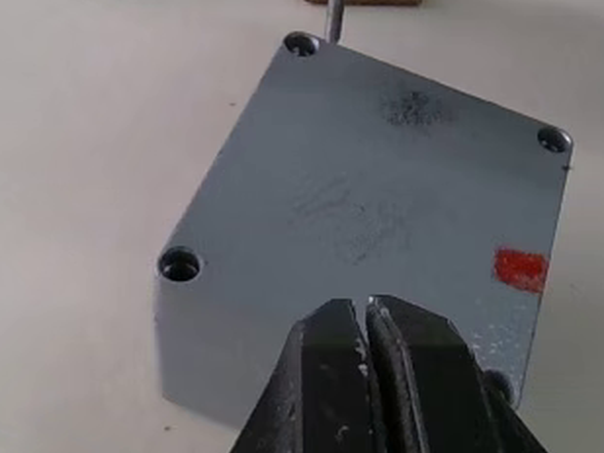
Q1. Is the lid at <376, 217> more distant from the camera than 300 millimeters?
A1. no

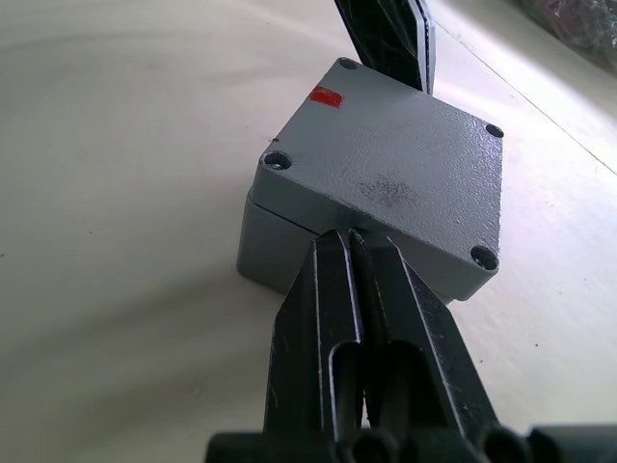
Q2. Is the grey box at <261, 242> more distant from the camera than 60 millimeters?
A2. yes

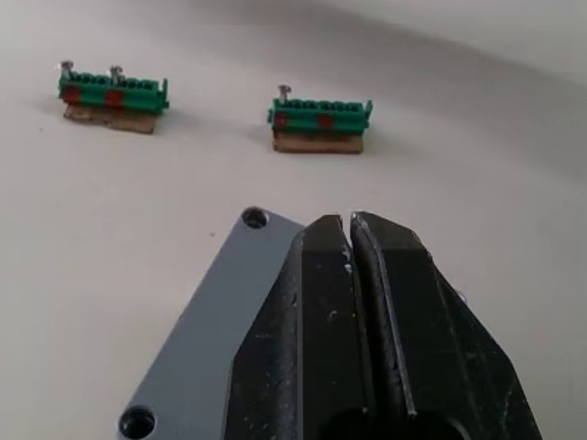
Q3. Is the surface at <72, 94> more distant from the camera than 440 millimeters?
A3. no

